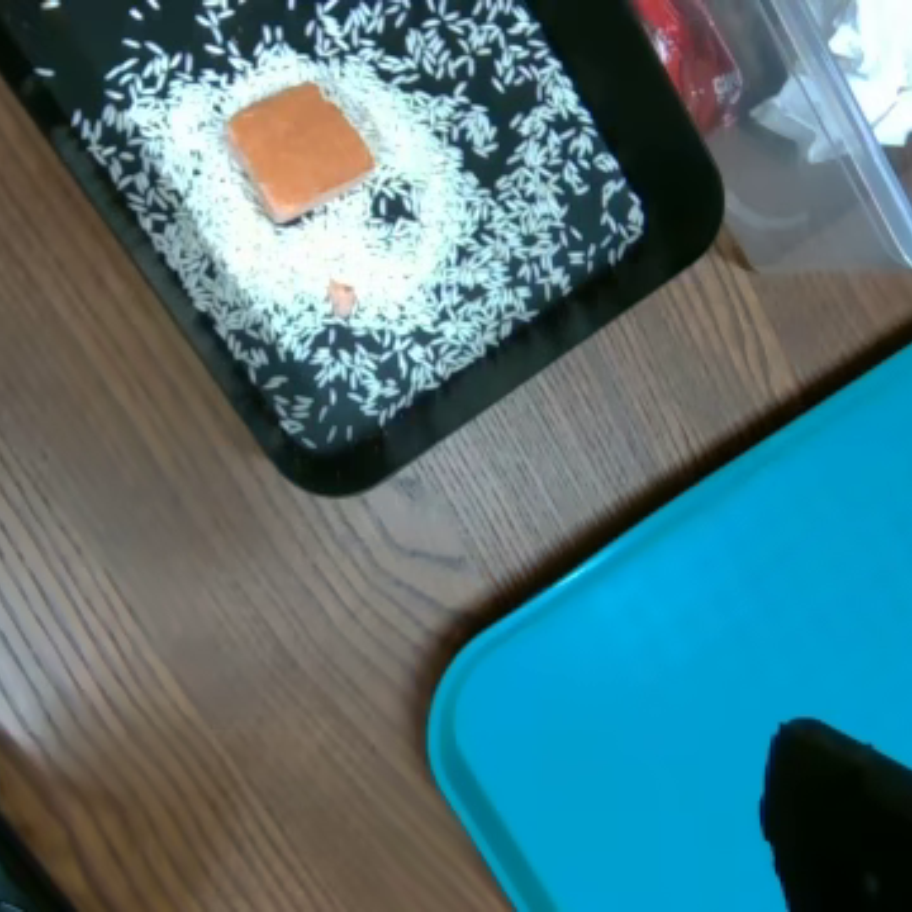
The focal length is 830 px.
How far would my fingertips travel in a straight line to get to the black tray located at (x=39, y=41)? Tell me briefly.
Roughly 0.282 meters.
